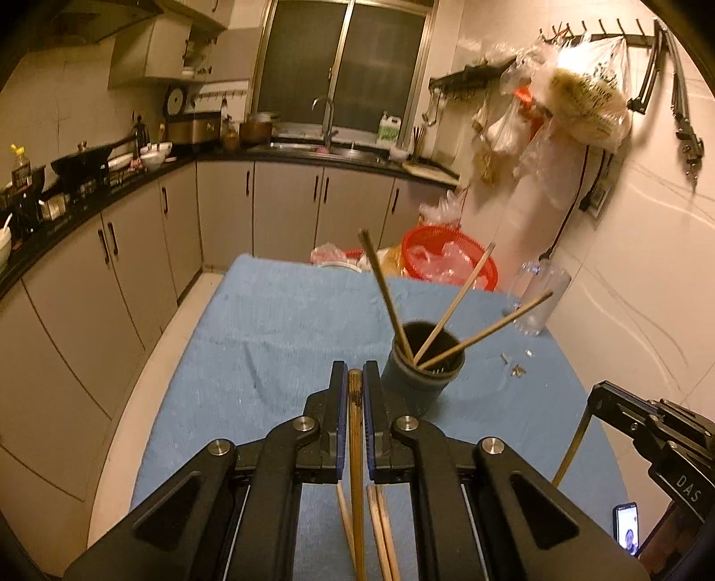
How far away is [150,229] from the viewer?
92.8cm

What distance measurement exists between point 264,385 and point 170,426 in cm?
13.2

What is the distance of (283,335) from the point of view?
0.387m

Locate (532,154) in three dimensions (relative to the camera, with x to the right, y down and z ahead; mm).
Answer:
(470, -380, 544)

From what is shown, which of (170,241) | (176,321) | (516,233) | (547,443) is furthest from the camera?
(176,321)

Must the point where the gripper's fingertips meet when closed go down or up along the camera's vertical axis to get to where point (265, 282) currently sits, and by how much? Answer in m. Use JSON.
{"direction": "up", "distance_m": 0.061}

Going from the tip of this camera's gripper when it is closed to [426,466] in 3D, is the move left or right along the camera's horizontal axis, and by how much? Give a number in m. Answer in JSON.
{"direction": "right", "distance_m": 0.019}

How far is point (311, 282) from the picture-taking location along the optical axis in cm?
50.4

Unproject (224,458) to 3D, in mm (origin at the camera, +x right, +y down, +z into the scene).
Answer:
(-37, 45, 60)

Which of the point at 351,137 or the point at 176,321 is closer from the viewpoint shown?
the point at 176,321

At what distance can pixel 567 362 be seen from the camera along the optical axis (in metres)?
0.448

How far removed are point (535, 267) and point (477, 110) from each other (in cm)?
108.4

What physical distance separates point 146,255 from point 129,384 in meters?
0.568

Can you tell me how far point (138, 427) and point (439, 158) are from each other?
85.04 inches

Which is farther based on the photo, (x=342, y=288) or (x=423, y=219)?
(x=423, y=219)

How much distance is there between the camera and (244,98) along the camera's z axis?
140.8cm

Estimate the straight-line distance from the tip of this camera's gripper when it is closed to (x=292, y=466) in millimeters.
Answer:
71

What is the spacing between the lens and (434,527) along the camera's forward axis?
0.041m

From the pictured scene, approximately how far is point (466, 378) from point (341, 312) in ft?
0.748

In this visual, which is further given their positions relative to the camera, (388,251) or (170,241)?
(170,241)

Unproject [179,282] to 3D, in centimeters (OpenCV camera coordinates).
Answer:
(-97.6, -8.2, 130.1)

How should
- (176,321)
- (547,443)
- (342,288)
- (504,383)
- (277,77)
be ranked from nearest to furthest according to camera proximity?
(547,443) < (504,383) < (342,288) < (176,321) < (277,77)

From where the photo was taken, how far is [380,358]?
387mm

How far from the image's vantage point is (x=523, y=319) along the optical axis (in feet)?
1.643

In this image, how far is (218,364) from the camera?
0.320 metres

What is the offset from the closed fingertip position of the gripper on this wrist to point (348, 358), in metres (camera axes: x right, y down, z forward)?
(-0.009, 0.050, 0.248)

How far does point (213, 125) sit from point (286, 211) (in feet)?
2.184
